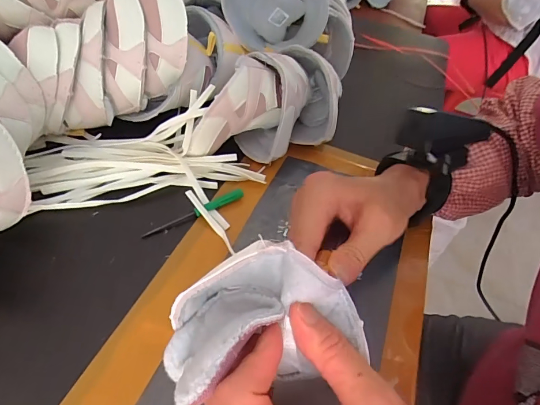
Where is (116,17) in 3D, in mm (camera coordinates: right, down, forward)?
(-139, -169, 332)

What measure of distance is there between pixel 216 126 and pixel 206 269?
5.49 inches

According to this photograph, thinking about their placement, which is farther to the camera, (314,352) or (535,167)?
(535,167)

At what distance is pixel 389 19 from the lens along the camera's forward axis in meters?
1.555

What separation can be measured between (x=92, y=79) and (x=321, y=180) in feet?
0.787

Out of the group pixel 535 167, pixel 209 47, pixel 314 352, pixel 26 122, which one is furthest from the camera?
pixel 209 47

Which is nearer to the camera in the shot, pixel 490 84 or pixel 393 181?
pixel 393 181

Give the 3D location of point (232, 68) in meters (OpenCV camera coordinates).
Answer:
(-0.044, -0.155, 0.423)

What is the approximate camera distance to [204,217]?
329mm

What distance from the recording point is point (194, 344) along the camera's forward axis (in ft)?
0.665

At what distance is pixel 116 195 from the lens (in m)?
0.342

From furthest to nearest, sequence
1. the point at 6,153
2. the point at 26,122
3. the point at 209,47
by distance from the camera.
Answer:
the point at 209,47
the point at 26,122
the point at 6,153

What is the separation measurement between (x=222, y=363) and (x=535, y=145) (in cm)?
34.4

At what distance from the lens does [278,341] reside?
174 millimetres

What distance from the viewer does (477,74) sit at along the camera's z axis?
1290mm

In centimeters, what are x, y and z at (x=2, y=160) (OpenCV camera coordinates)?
(-19.0, -3.0, 25.9)

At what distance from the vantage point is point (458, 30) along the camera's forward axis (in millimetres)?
1550

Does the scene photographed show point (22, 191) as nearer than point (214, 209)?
Yes

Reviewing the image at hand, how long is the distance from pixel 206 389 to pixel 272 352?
33mm

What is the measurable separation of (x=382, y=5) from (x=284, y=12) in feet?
4.360

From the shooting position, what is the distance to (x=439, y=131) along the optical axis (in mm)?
269

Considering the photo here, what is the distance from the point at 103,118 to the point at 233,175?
14.4 centimetres

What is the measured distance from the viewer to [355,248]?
23.3 centimetres
